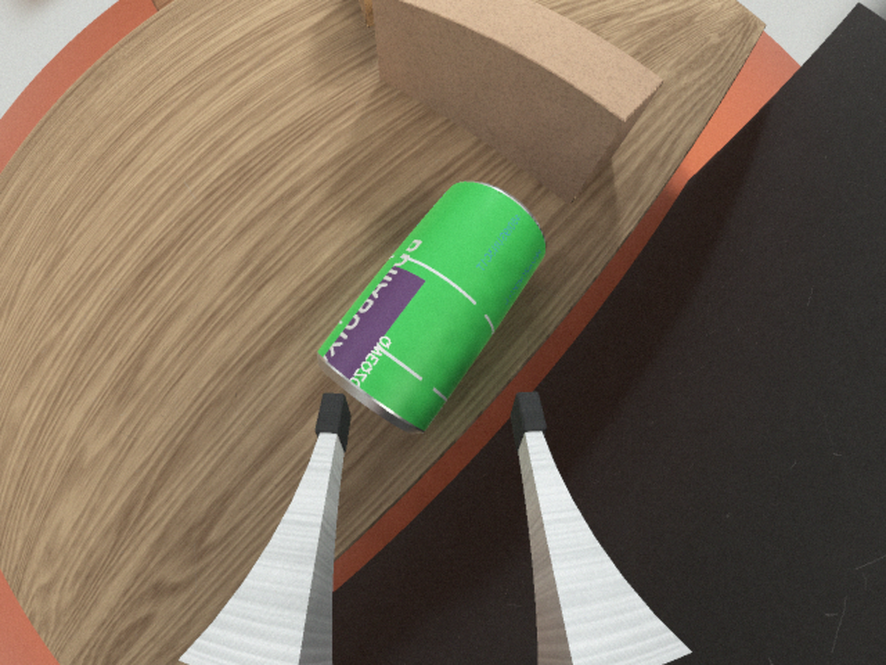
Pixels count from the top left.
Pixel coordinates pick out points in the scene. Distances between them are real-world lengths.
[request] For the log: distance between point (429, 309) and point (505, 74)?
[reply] 155 millimetres
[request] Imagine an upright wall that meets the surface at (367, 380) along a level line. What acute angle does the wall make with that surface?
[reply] 88 degrees
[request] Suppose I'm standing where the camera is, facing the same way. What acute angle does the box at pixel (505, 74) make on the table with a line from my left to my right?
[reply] 42 degrees
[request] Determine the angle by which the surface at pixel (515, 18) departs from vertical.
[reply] 90 degrees
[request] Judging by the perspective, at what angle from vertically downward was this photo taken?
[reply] 12 degrees
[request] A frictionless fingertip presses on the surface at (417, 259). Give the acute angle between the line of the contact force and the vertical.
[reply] 26 degrees
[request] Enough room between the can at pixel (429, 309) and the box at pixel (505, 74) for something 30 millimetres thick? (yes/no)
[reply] yes
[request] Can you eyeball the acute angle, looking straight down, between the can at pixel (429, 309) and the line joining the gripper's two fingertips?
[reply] 54 degrees
